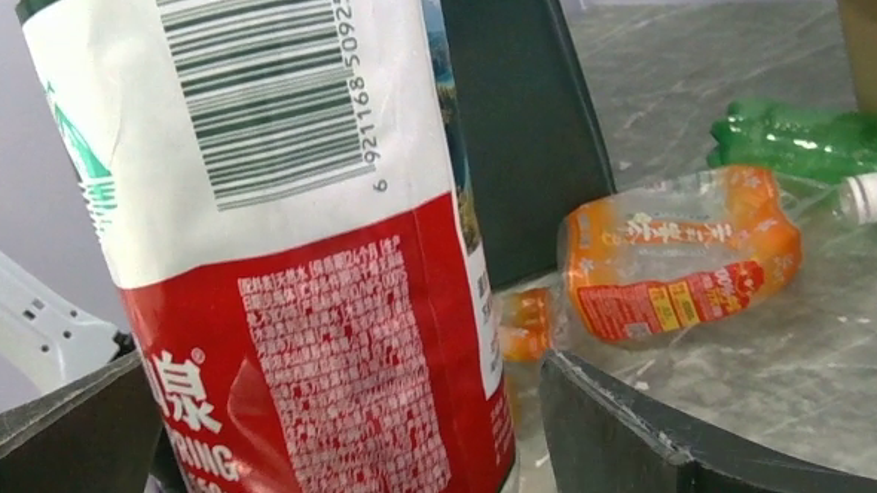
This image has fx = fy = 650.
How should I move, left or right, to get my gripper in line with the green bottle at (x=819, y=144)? Right!
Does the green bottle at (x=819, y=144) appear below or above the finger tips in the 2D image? In the 2D image, the green bottle at (x=819, y=144) is above the finger tips.
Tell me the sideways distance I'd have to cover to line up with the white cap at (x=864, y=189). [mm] 298 mm right, approximately.
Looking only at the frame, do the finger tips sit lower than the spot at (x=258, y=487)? No.
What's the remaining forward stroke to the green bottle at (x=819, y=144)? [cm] 26.2 cm ahead.
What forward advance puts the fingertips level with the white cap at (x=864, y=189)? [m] 0.211 m.
